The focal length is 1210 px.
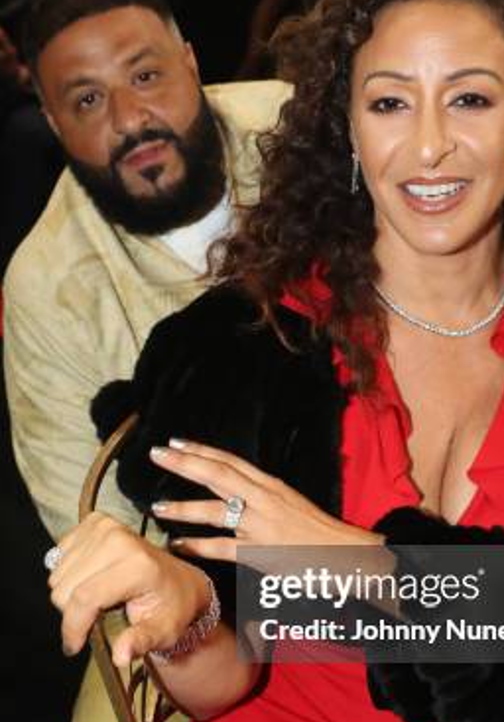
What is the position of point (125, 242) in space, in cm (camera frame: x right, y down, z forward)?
(-19, -17, 182)

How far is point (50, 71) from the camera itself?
1833 mm

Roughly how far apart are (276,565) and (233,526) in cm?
8

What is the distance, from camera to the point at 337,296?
1.52 metres

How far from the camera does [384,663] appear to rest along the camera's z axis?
4.35 feet

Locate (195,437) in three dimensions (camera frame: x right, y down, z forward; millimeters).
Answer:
(-66, 91, 1434)

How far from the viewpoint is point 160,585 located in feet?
3.47

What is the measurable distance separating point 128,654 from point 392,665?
0.41 m

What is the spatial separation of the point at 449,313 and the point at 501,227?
0.13m

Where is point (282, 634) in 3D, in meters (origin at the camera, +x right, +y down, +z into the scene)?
(0.04, 0.32, 1.43)

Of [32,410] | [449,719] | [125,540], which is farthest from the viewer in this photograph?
[32,410]

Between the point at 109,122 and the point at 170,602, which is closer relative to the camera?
the point at 170,602

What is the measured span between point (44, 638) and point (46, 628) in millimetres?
35

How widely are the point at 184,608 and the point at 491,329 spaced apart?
0.68 meters

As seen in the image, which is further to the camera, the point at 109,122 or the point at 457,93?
the point at 109,122

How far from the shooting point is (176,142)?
182 centimetres

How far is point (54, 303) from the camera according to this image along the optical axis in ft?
5.69

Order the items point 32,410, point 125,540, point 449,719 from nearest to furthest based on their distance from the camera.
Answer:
point 125,540
point 449,719
point 32,410

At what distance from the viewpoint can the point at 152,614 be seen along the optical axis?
1070 millimetres

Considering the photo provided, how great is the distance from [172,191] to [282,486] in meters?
0.67

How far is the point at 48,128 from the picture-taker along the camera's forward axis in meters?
3.46

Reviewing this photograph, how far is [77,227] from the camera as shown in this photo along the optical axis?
1.80 metres

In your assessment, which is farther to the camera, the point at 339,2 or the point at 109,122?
the point at 109,122
